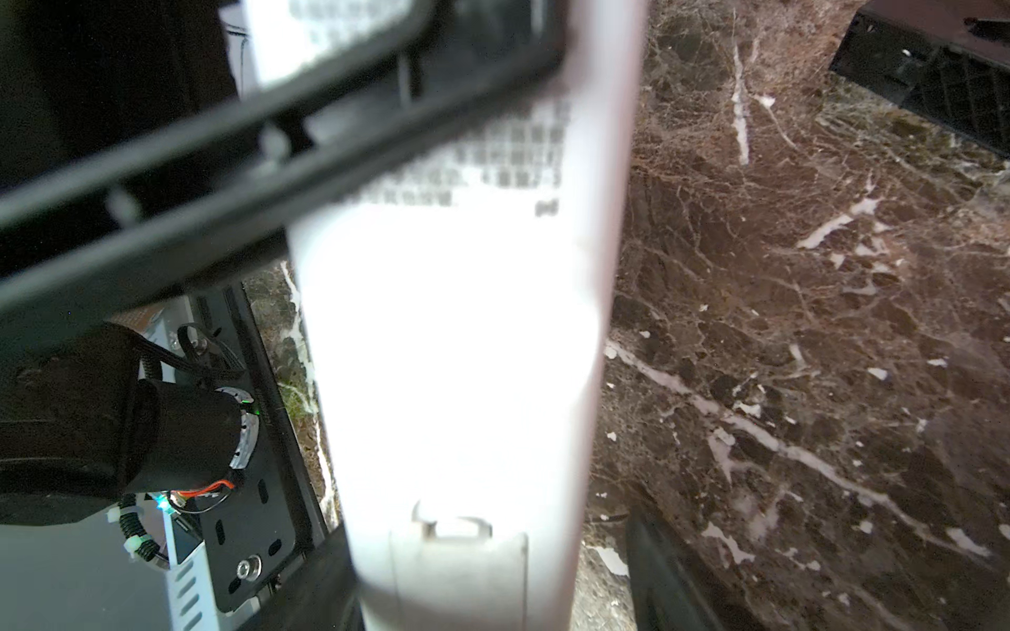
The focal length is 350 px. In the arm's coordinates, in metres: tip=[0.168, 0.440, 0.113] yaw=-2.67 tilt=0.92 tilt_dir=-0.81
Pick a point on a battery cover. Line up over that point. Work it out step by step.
Battery cover: pixel (454, 569)
Spot straight below the gripper: (497, 529)
Error right in the picture ~ 0.003 m
Error up in the picture ~ -0.004 m
Picture right, in the arm's axes = (cos(yaw), sin(yaw)) = (cos(-2.67), sin(-2.67)) = (-0.891, -0.454)
Picture up, in the arm's axes = (-sin(yaw), cos(yaw)) = (0.454, -0.891)
Move = error right * picture right + error up * picture up = 0.003 * (-0.891, -0.454) + (-0.004) * (0.454, -0.891) = (-0.004, 0.002) m
Goal = tip + move = (0.168, 0.440) + (-0.004, 0.002) = (0.164, 0.442) m
Distance to move = sqrt((-0.004)**2 + 0.002**2) = 0.004 m
Lined up before moving (within 0.02 m)? 0.004 < 0.02, so yes
